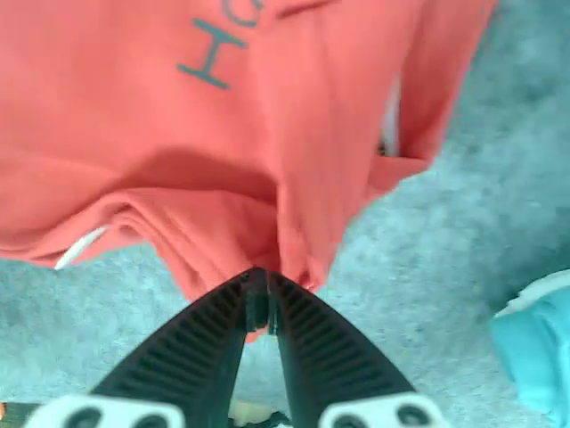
**Question:** Which is nearer to us in this shot, the point at x=394, y=65 or the point at x=85, y=354?
**Answer:** point at x=394, y=65

**Question:** depth from camera for the point at x=6, y=95
Report lengths in mm. Leave out the unit.
**Answer:** 137

**Question:** When you look at this picture and think about how far things are from the camera, which would you say is nearer, the point at x=495, y=377 or the point at x=456, y=298?
**Answer:** point at x=456, y=298

**Question:** Need to know how much deeper the point at x=494, y=355 is than the point at x=229, y=49. Report lengths in mm. Leave out the unit.
**Answer:** 91

